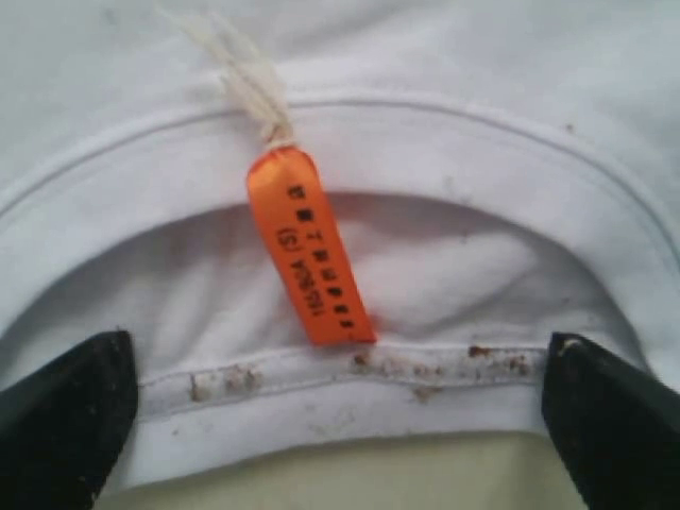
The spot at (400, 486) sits 14 cm from the camera.
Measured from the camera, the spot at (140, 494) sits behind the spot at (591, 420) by 3 cm.
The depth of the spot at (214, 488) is 14 cm.
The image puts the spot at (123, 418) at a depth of 11 cm.
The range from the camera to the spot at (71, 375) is 9 cm.
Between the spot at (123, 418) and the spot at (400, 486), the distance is 7 cm.
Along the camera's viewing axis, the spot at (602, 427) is 10 cm out.
